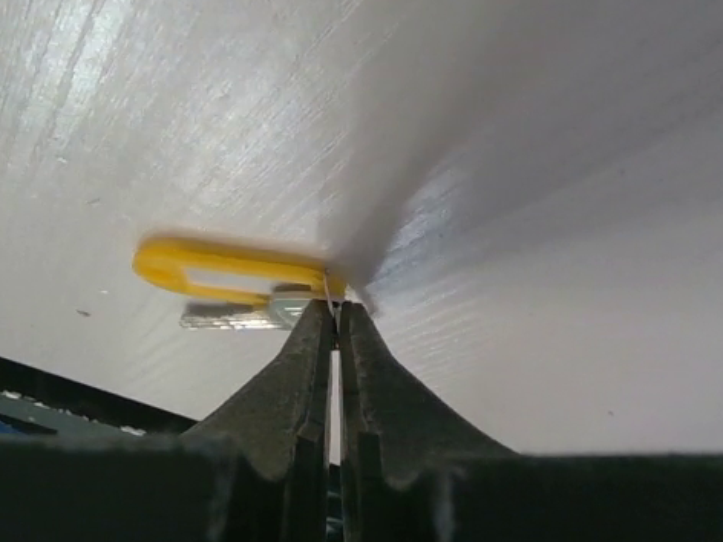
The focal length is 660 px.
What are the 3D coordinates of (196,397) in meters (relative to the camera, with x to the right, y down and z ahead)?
(-0.060, 0.046, 0.240)

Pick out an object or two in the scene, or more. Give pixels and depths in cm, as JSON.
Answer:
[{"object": "glossy yellow-capped key", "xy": [209, 262], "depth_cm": 14.3}]

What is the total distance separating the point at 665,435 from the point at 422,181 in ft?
0.464

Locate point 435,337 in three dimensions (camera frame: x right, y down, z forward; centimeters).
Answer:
(1.9, 1.7, 16.8)

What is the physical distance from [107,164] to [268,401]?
2.39 inches

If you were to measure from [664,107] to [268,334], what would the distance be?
0.118 m

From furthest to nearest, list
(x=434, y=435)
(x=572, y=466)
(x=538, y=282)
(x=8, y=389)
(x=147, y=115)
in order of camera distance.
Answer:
(x=8, y=389) → (x=538, y=282) → (x=147, y=115) → (x=434, y=435) → (x=572, y=466)

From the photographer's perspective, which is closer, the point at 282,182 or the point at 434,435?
the point at 434,435

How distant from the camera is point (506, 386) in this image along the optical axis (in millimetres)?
191

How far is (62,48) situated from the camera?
0.316 feet

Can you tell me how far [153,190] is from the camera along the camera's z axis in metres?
0.127

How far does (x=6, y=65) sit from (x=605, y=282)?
0.116 meters

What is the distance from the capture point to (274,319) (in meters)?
0.164

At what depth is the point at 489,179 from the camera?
0.363ft

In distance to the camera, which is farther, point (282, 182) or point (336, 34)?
point (282, 182)

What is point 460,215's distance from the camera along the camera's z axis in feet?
0.395

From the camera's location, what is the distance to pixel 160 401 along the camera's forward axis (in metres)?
0.251

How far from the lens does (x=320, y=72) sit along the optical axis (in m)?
0.094
